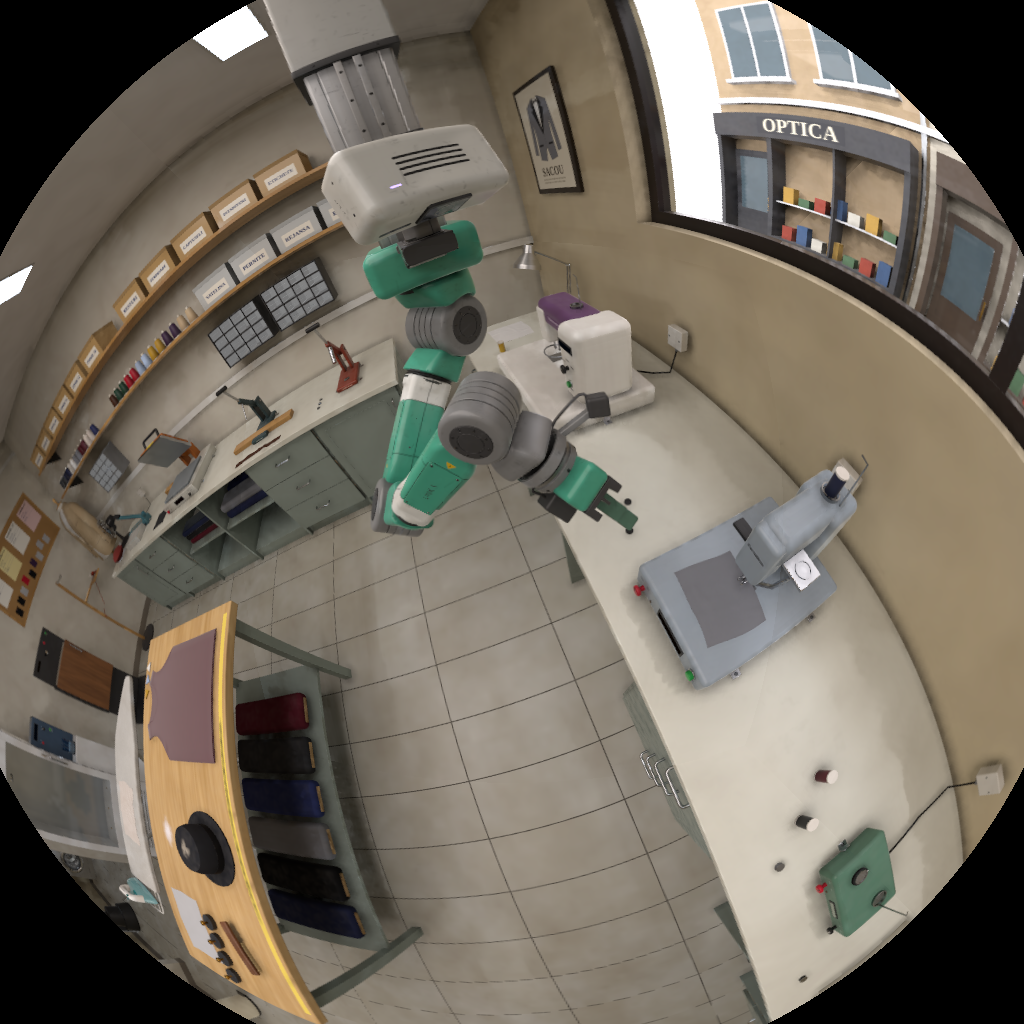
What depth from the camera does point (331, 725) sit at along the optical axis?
141.7 centimetres

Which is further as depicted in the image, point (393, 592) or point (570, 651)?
point (393, 592)

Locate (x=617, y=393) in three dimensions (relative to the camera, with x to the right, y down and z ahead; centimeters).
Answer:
(33.8, -37.9, 102.5)

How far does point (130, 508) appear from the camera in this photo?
1913 mm

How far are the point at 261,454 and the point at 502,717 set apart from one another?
189.1 centimetres

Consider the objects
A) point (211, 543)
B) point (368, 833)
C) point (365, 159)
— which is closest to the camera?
point (365, 159)

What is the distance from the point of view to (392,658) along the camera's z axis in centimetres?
159.5

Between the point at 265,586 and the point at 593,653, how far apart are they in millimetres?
2312

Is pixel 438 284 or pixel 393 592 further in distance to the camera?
pixel 393 592

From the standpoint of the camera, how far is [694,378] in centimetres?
109.1

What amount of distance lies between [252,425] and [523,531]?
205.3cm

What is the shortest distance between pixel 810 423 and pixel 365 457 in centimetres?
211.0

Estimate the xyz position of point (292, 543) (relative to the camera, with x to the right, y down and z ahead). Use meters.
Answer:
(-1.683, 0.241, 2.270)

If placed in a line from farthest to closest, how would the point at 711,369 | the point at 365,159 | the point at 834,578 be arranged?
the point at 711,369 → the point at 834,578 → the point at 365,159

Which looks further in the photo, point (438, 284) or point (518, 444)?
point (438, 284)

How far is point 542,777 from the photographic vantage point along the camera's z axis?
113.2 centimetres

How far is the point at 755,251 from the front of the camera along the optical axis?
577mm

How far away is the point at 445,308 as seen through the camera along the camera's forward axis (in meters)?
0.497

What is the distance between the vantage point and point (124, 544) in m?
1.762

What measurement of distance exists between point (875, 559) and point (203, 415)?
11.917 ft

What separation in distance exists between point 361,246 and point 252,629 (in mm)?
2119

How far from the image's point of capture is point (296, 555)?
2185 mm

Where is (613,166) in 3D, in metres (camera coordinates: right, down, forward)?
(0.369, -1.254, 0.761)
